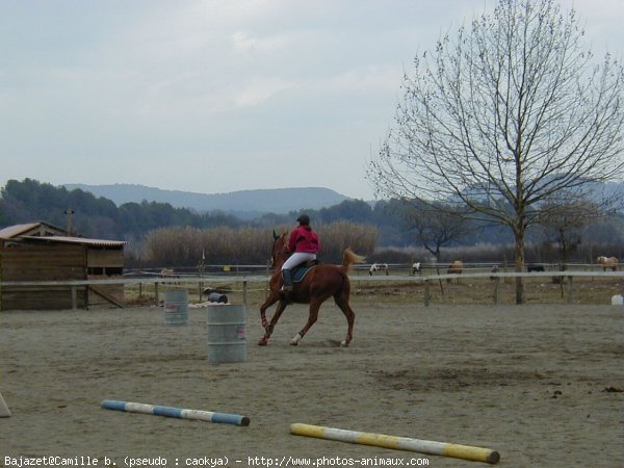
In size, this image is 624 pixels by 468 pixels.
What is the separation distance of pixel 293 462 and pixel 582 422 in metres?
2.86

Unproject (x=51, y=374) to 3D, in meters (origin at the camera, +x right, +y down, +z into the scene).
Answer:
(-3.31, 1.79, 13.45)

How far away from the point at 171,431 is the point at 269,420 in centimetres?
94

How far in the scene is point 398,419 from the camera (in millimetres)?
9367

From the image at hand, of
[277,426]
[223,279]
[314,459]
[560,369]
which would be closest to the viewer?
[314,459]

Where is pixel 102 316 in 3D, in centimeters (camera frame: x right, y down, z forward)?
(-532, 210, 2684)

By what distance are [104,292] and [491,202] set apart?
12.9 metres

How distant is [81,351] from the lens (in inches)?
660

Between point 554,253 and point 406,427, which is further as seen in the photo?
point 554,253

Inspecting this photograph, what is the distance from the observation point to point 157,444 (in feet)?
27.3

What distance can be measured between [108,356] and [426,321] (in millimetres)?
9158

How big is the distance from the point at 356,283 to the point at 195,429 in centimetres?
3928

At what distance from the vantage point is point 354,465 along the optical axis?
23.9 feet

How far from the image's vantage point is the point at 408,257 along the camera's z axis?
7769 cm

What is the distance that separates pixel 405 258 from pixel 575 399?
2618 inches

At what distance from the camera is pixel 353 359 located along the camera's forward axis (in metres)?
14.7

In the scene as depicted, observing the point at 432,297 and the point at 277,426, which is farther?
the point at 432,297

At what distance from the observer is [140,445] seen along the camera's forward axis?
27.2 feet

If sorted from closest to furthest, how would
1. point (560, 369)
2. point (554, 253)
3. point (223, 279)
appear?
point (560, 369), point (223, 279), point (554, 253)

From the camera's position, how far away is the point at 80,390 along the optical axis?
1180 cm

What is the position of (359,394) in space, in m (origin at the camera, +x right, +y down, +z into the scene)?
(0.49, 1.67, 11.01)

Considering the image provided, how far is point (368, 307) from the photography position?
30703mm

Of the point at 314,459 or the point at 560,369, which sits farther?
the point at 560,369
